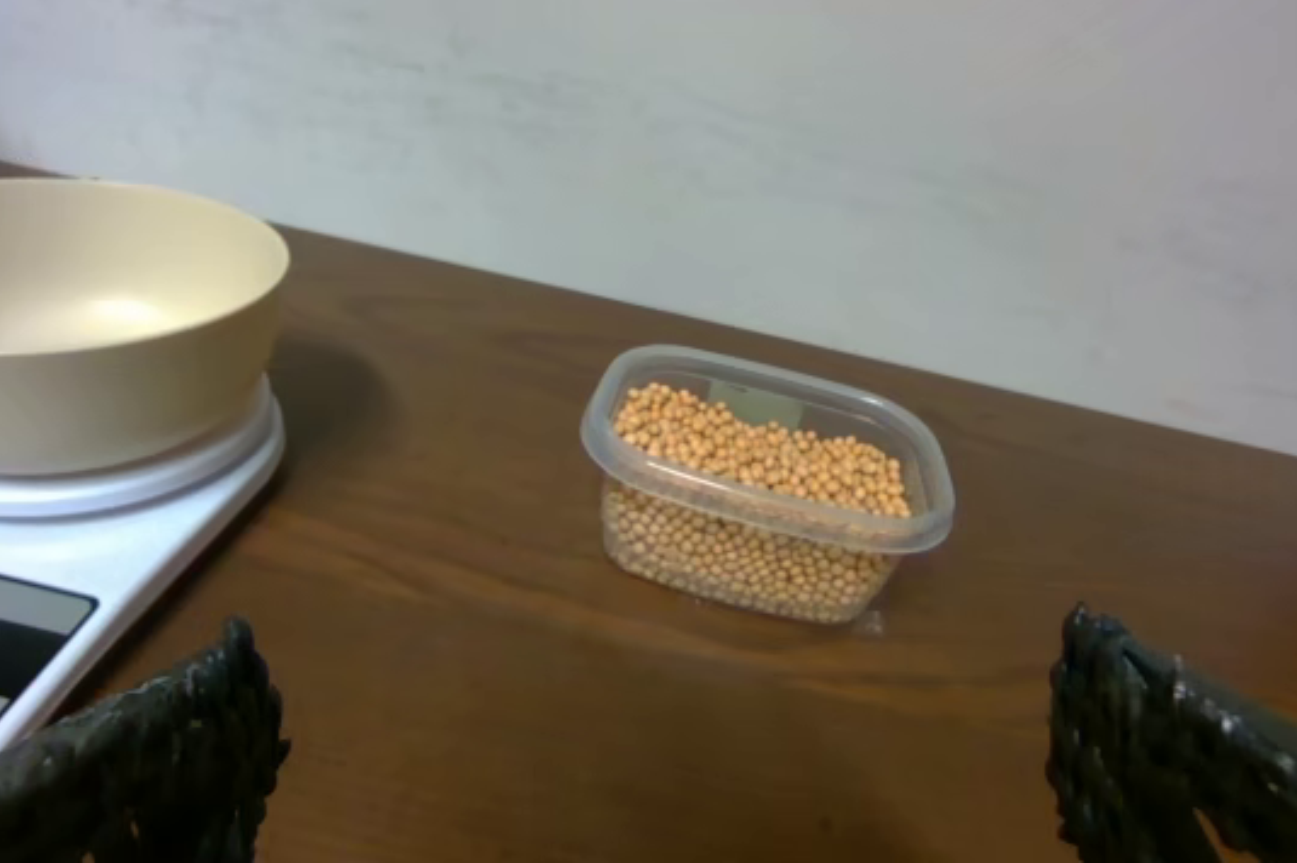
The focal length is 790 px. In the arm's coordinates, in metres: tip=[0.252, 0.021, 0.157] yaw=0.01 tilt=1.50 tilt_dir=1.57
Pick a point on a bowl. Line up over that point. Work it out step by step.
Bowl: pixel (83, 292)
Where the gripper would land: below the picture
Error right in the picture ≈ -0.253 m
Error up in the picture ≈ 0.277 m
Picture right, in the arm's axes = (cos(yaw), sin(yaw)) = (cos(0.01), sin(0.01)) = (1.000, 0.010)
Picture up, in the arm's axes = (-sin(yaw), cos(yaw)) = (-0.010, 1.000)
Move = error right * picture right + error up * picture up = -0.253 * (1.000, 0.010) + 0.277 * (-0.010, 1.000) = (-0.256, 0.274) m
Target = tip + move = (0.252, 0.021) + (-0.256, 0.274) = (-0.004, 0.295) m
Length of the move = sqrt((-0.256)^2 + 0.274^2) = 0.375 m
Already lined up (within 0.02 m)? 0.375 >= 0.02, so no
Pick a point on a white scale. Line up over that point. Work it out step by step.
White scale: pixel (30, 561)
Where the gripper would land: below the picture
Error right in the picture ≈ -0.199 m
Error up in the picture ≈ 0.147 m
Picture right, in the arm's axes = (cos(yaw), sin(yaw)) = (cos(0.01), sin(0.01)) = (1.000, 0.010)
Picture up, in the arm's axes = (-sin(yaw), cos(yaw)) = (-0.010, 1.000)
Move = error right * picture right + error up * picture up = -0.199 * (1.000, 0.010) + 0.147 * (-0.010, 1.000) = (-0.200, 0.145) m
Target = tip + move = (0.252, 0.021) + (-0.200, 0.145) = (0.052, 0.166) m
Length of the move = sqrt((-0.200)^2 + 0.145^2) = 0.247 m
Already lined up (within 0.02 m)? 0.247 >= 0.02, so no
